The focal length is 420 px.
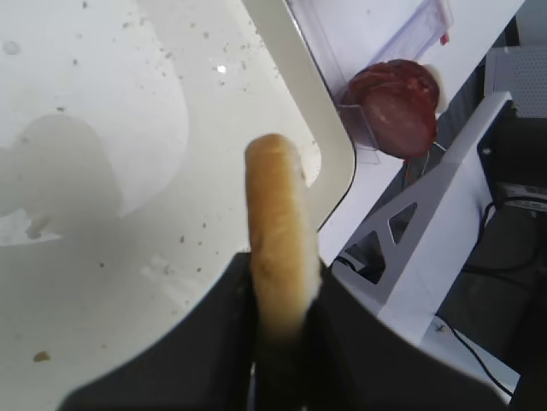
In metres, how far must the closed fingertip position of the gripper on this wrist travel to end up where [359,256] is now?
0.48

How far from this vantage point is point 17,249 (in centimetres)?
18.3

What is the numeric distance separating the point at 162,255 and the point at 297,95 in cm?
13.1

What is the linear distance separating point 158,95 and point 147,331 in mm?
127

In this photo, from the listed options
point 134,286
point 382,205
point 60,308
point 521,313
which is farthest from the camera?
point 521,313

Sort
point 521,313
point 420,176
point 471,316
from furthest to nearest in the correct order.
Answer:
1. point 521,313
2. point 471,316
3. point 420,176

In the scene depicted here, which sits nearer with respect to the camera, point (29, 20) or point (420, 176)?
point (29, 20)

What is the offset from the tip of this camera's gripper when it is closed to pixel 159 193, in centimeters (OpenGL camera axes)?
(-6.2, 2.4, -10.2)

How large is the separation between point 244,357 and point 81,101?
0.15m

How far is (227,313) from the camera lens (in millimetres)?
83

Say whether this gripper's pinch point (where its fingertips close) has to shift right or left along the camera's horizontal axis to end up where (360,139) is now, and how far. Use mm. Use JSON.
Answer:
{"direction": "right", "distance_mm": 59}

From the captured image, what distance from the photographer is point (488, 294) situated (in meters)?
2.64

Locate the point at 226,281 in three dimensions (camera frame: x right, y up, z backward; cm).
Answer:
(-1.1, -2.2, -9.7)

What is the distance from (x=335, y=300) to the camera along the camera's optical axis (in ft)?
0.29

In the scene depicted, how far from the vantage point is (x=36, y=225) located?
187 mm

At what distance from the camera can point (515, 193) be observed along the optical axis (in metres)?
0.44

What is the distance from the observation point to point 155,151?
0.717ft

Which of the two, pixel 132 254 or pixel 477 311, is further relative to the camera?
pixel 477 311

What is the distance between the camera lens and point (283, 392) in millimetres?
95

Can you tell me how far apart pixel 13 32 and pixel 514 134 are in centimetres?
41.8

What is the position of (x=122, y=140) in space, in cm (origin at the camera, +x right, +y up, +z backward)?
(-7.5, 2.2, -20.6)

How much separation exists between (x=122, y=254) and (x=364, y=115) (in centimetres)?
17.3

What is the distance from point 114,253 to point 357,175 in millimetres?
200

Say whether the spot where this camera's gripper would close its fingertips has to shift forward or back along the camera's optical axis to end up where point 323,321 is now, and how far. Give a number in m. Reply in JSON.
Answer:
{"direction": "back", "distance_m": 0.041}

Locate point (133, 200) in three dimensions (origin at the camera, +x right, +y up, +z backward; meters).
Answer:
(-0.072, -0.008, -0.214)

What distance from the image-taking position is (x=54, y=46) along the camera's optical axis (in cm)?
18.2

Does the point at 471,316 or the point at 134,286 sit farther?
the point at 471,316
